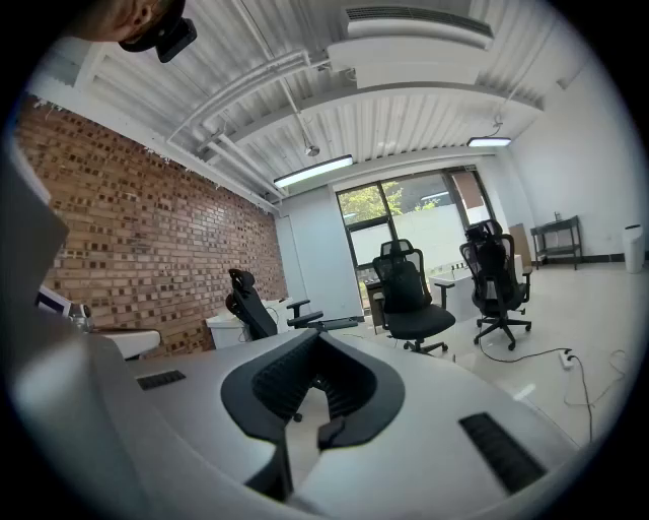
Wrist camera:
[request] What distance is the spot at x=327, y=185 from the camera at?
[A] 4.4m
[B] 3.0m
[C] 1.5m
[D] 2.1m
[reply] [B] 3.0m
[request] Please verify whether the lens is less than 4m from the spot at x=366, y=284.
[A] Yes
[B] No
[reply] [A] Yes
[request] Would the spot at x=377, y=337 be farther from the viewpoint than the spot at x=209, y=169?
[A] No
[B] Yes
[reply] [B] Yes
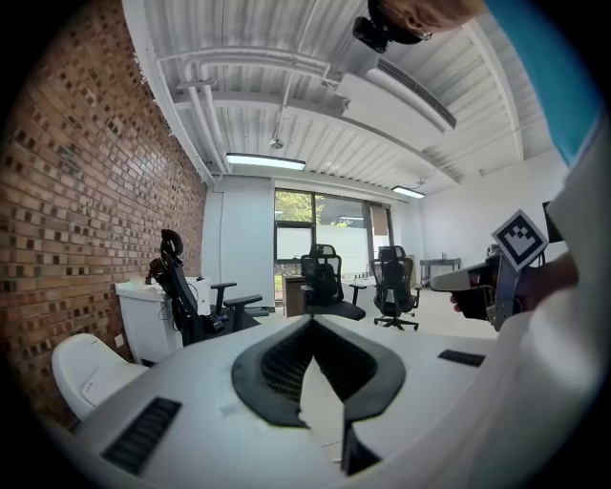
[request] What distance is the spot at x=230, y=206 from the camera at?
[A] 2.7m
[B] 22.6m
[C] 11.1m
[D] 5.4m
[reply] [A] 2.7m
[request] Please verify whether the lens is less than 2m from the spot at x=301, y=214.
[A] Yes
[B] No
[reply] [B] No
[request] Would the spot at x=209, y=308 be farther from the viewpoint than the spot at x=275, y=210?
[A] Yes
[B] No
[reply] [B] No
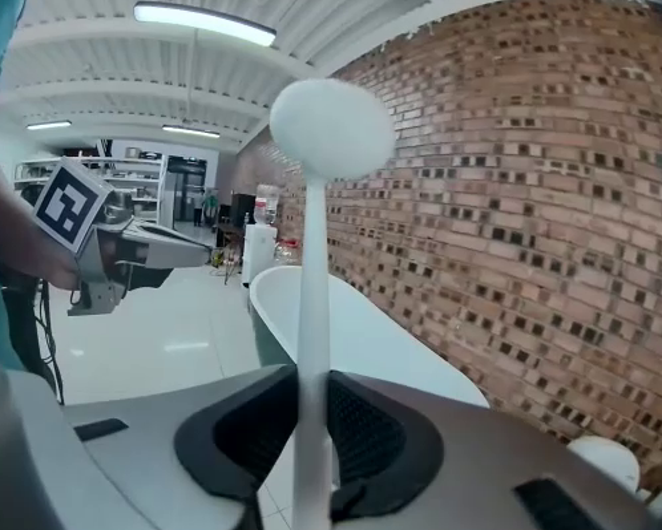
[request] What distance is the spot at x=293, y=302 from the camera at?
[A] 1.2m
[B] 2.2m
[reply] [A] 1.2m
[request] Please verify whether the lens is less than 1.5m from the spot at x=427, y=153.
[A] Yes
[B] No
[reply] [A] Yes
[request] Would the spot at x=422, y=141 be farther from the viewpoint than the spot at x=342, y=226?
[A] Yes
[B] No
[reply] [B] No
